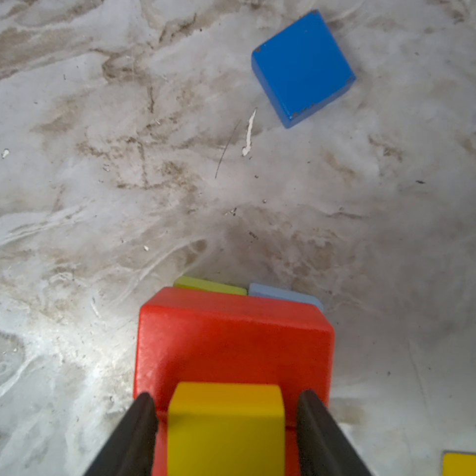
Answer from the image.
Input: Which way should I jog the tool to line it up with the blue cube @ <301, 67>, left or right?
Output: right
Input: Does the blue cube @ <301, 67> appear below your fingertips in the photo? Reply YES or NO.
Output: NO
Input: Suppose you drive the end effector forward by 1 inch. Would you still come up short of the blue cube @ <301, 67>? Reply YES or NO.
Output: YES
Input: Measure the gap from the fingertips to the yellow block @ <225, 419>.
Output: around 11 millimetres
